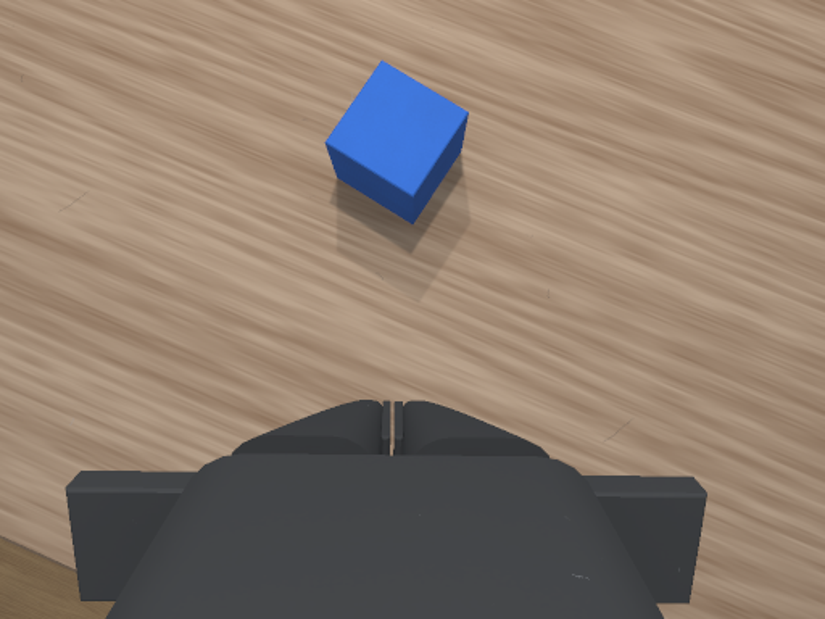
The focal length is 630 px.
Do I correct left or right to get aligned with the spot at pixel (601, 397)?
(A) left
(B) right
B
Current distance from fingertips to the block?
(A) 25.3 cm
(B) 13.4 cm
B
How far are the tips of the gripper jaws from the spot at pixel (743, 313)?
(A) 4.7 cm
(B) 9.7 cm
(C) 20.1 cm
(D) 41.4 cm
C
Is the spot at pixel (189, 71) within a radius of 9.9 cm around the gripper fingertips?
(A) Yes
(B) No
B
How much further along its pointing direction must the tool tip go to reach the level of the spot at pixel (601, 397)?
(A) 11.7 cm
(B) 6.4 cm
A
